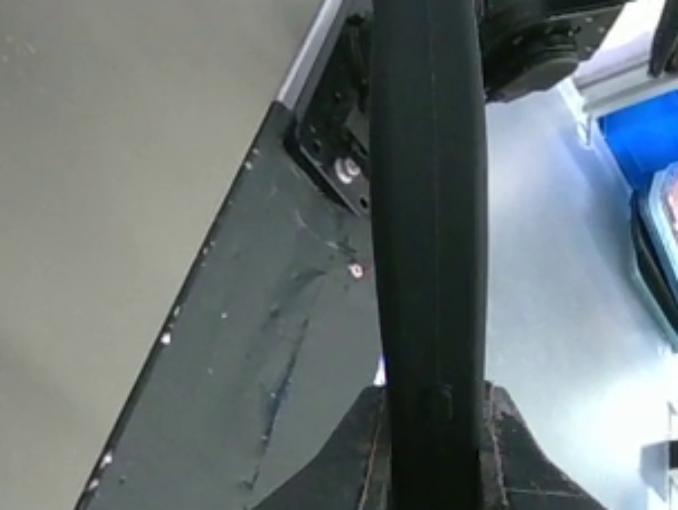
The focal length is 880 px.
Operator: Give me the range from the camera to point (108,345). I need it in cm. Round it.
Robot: 32 cm.
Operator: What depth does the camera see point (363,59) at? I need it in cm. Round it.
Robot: Estimated at 48 cm.
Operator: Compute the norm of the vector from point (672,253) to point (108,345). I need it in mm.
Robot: Around 634 mm, point to point.
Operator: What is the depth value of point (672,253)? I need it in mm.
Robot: Roughly 809 mm.
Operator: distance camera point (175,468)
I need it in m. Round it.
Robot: Depth: 0.32 m.
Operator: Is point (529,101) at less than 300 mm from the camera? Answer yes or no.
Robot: No
